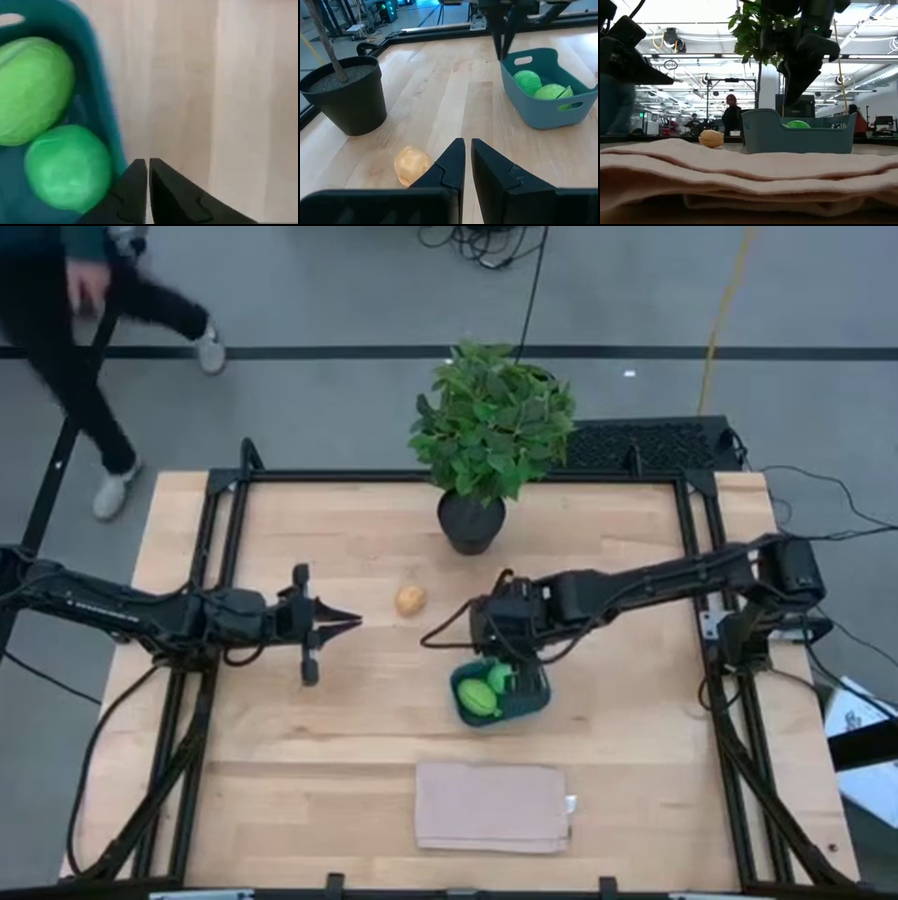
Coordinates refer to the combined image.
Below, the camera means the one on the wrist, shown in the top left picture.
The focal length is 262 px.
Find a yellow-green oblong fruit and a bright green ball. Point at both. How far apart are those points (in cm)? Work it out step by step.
Yellow-green oblong fruit: at (17, 87), depth ≈ 13.6 cm
Bright green ball: at (67, 168), depth ≈ 13.9 cm
Difference across the image ≈ 4.9 cm
Depth difference = 13.9 - 13.6 = 0.3 cm
Straight-line distance = √(difference across the image² + depth difference²) = √(4.9² + 0.3²) = 4.9 cm
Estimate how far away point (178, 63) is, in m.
0.191
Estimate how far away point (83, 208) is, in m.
0.144
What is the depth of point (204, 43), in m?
0.192
